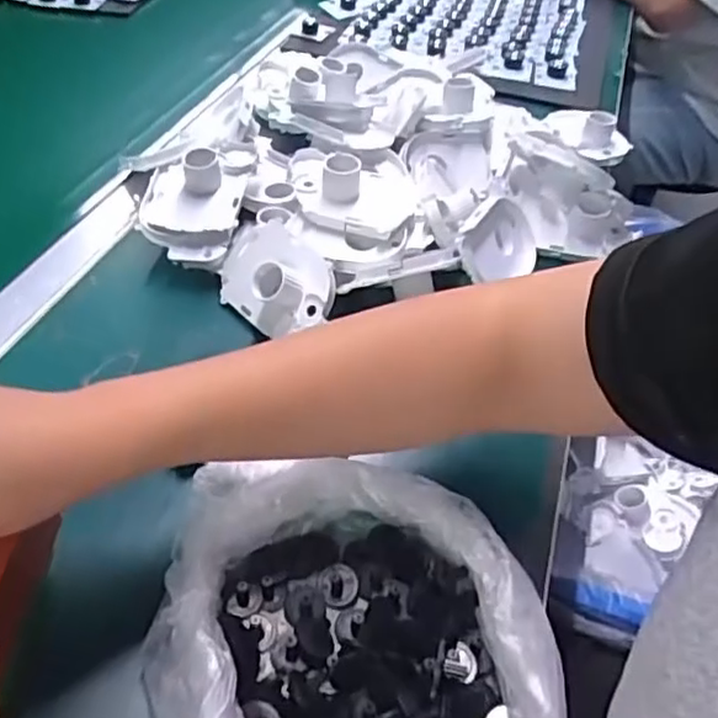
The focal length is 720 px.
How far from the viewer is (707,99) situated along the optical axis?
1038 mm

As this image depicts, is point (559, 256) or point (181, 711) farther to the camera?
point (559, 256)

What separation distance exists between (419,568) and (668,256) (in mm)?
188

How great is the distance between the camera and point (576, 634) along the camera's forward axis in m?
0.55

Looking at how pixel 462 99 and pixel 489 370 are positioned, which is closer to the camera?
pixel 489 370

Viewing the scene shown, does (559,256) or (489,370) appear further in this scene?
(559,256)

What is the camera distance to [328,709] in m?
0.31

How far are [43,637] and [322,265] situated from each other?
262 mm

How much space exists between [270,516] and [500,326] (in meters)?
0.14

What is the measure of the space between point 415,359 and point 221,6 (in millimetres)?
733

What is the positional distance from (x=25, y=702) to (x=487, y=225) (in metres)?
0.40

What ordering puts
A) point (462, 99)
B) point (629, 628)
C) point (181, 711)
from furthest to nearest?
point (462, 99) > point (629, 628) > point (181, 711)

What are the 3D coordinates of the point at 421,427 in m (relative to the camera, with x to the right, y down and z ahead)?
(0.030, 0.033, 0.358)

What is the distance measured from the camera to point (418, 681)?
33.4 cm

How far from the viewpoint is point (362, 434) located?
356 millimetres

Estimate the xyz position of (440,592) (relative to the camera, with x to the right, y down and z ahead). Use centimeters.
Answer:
(3.8, 11.2, 36.1)

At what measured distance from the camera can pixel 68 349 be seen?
45.1 cm

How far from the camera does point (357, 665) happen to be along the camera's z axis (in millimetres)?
326

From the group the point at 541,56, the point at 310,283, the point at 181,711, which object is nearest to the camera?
the point at 181,711

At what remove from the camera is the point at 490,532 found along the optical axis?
37.6 cm

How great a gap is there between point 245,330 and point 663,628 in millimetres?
303

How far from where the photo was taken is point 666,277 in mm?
288

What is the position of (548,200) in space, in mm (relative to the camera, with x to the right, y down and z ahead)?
(148, -125, 573)
